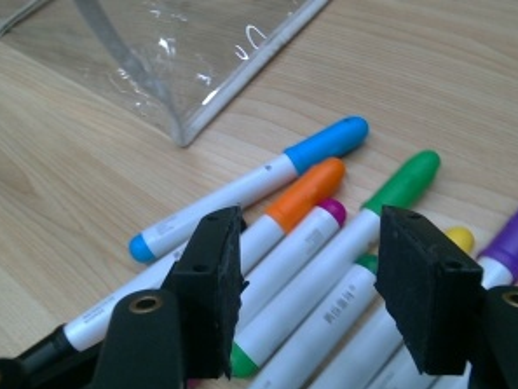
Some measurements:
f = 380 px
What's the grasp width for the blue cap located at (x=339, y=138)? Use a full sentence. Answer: Measured across, the blue cap located at (x=339, y=138) comes to 14mm.
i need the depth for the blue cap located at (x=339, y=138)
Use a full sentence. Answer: The blue cap located at (x=339, y=138) appears at a camera distance of 195mm.
